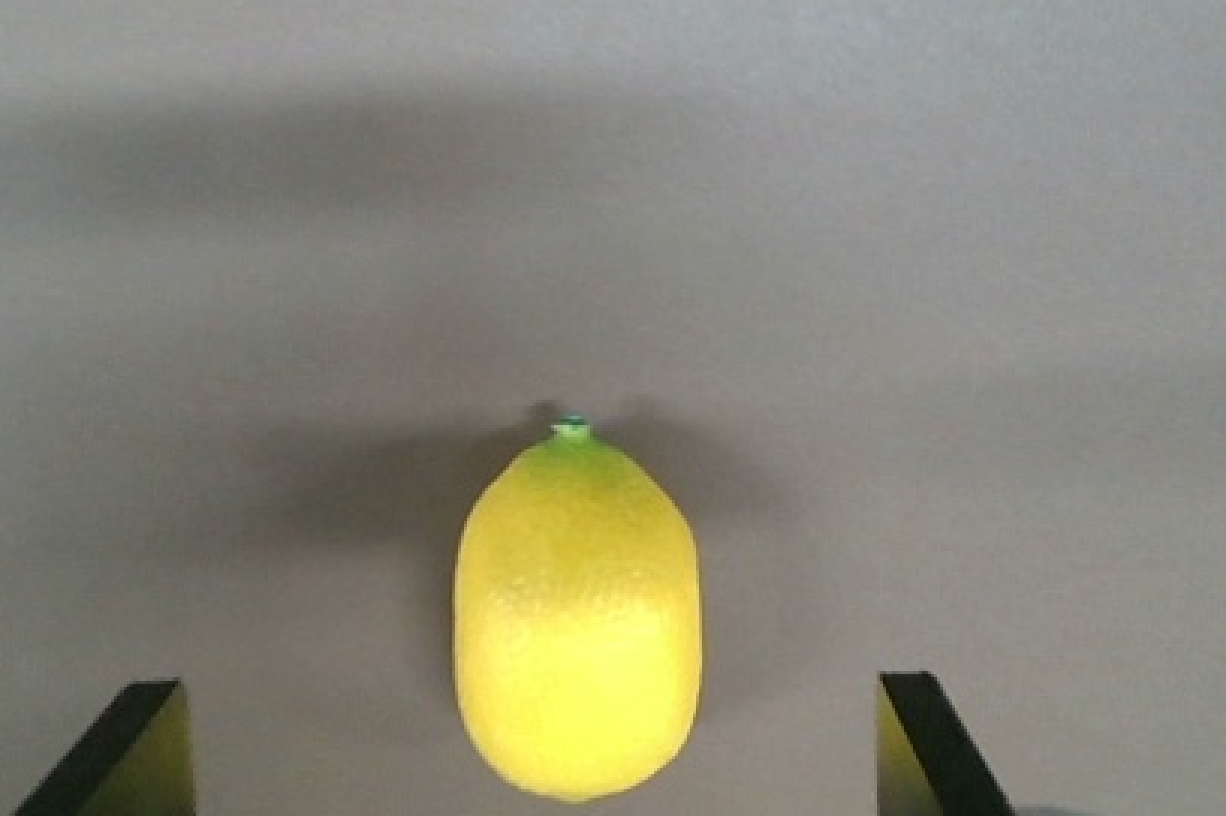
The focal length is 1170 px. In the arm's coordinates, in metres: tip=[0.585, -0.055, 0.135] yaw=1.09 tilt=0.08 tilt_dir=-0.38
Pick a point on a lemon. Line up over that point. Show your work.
Lemon: at (576, 591)
Going straight down, the gripper lands at: (557, 438)
Offset right in the picture: about 0.004 m
Offset up in the picture: about -0.023 m
Picture right, in the arm's axes = (cos(yaw), sin(yaw)) = (cos(1.09), sin(1.09)) = (0.462, 0.887)
Picture up, in the arm's axes = (-sin(yaw), cos(yaw)) = (-0.887, 0.462)
Move = offset right * picture right + offset up * picture up = 0.004 * (0.462, 0.887) + (-0.023) * (-0.887, 0.462) = (0.022, -0.007) m
Goal = tip + move = (0.585, -0.055) + (0.022, -0.007) = (0.607, -0.062) m
Length of the move = sqrt(0.022^2 + (-0.007)^2) = 0.023 m
Already lined up (within 0.02 m)? 0.023 >= 0.02, so no
